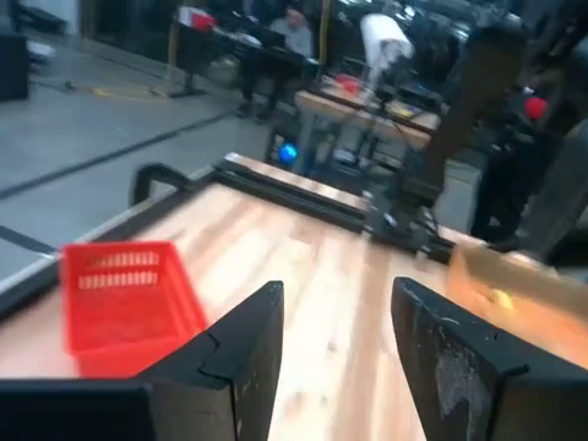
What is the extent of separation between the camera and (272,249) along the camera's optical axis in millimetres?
624

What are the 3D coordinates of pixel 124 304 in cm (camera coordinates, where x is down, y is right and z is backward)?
(9.2, -18.6, -44.0)

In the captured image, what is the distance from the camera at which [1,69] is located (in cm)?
305.7

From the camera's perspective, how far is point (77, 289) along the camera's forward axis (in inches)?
16.98

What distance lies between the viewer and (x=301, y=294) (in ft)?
1.771

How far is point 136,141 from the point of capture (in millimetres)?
3159

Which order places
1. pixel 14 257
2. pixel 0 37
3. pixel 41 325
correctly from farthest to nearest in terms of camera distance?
1. pixel 0 37
2. pixel 14 257
3. pixel 41 325

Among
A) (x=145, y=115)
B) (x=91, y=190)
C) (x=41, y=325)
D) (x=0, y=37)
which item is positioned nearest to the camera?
(x=41, y=325)

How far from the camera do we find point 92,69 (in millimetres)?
4564

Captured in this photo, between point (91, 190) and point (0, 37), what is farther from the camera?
point (0, 37)

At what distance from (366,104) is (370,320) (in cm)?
167.9

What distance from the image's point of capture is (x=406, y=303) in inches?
3.59

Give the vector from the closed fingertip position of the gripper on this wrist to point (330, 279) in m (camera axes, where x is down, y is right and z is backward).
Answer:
(0.068, 0.040, -0.478)

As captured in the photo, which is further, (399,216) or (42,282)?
(399,216)

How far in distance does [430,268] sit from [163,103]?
412.7 centimetres

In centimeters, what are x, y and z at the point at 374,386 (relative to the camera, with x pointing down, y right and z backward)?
(18.1, 8.8, -42.7)

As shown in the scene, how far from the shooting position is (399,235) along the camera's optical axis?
0.727m

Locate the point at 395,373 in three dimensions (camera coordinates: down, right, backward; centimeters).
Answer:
(17.7, 11.8, -45.4)

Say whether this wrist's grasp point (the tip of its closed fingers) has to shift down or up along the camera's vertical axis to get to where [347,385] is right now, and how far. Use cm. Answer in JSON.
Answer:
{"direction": "down", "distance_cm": 15.6}

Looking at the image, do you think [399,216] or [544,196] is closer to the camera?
[544,196]

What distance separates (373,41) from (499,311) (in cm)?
197.3

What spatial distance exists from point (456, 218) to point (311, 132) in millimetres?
1763

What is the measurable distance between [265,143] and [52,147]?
5.817 feet

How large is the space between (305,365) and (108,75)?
489.5cm

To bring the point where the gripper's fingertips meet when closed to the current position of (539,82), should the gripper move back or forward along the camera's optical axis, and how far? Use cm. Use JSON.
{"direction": "forward", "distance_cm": 15.2}

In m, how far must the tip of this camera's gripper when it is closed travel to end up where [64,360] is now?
0.354

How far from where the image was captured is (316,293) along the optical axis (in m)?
0.551
